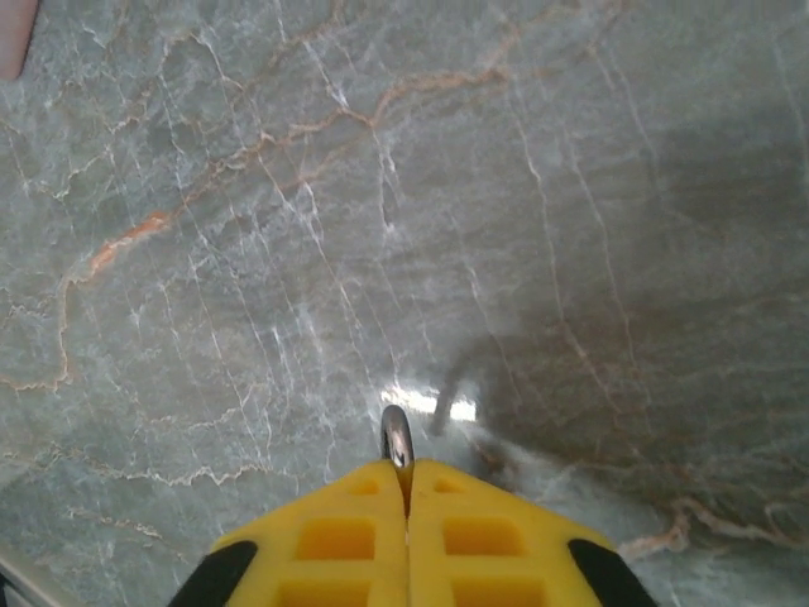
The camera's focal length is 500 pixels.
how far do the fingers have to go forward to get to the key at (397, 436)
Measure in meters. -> 0.008
